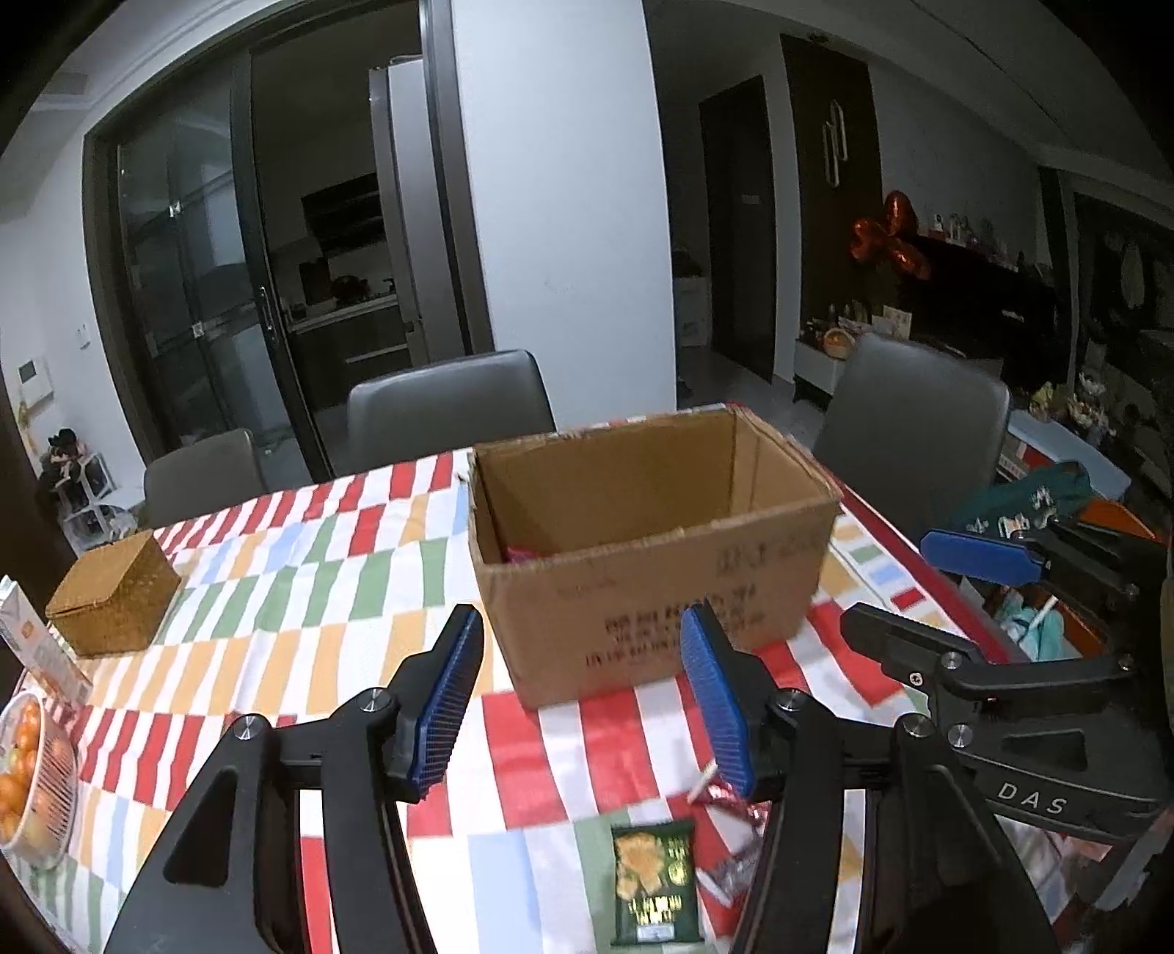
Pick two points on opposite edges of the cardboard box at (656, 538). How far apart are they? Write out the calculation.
Real span ≈ 19.3 cm
Edges: (636, 422), (680, 667)
Span in the image = √((680 − 636)² + (667 − 422)²) = 249 px
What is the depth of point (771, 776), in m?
0.06
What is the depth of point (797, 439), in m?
2.08
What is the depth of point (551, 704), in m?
0.31
